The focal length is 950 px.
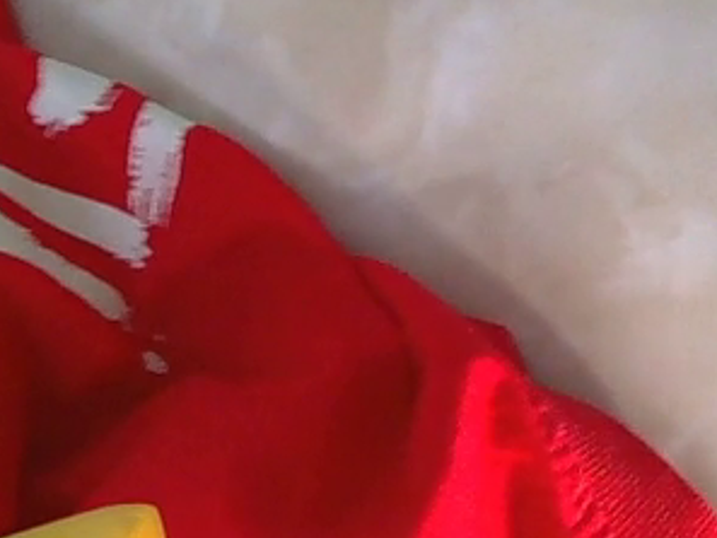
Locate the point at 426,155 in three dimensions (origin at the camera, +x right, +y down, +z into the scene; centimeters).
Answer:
(1.3, -2.1, 17.7)

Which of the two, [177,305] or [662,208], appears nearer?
[662,208]

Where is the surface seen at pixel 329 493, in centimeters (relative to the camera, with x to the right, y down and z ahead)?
(-0.4, 3.2, 14.1)

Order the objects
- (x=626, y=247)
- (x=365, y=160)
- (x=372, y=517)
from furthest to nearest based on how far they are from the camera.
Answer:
(x=365, y=160)
(x=626, y=247)
(x=372, y=517)

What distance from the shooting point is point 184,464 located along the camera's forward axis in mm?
147

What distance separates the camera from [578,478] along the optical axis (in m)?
0.142

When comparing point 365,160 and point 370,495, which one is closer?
point 370,495

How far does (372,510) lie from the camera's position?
5.42 inches

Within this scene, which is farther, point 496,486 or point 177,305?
point 177,305

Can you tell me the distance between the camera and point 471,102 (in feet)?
0.557

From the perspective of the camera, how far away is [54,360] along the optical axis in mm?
181

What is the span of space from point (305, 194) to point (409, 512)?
78 mm

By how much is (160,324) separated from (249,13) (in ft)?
0.210

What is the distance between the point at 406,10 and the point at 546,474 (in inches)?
3.40

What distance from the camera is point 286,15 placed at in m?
0.187

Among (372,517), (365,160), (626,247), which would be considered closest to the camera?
(372,517)

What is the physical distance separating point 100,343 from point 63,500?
0.106 feet

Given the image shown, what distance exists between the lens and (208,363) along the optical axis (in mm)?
176

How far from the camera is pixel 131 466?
0.153 metres

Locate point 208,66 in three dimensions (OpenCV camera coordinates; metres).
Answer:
(-0.031, -0.042, 0.198)

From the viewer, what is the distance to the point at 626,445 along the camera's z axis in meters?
0.152

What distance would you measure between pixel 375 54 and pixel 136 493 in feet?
0.287

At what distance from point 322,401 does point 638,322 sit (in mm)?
56
